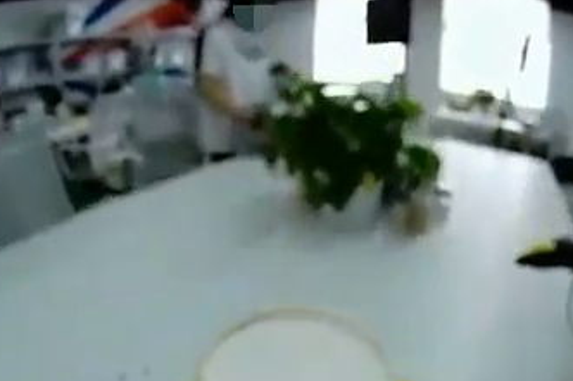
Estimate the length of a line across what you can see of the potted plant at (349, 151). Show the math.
Physical size ≈ 38.2 cm
Opposite edges: (265, 135), (438, 169)
Size in the image = sqrt((438 - 265)^2 + (169 - 135)^2) = 176 px
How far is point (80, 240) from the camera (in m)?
0.753
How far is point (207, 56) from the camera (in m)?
1.357
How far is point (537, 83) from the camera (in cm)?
379.3
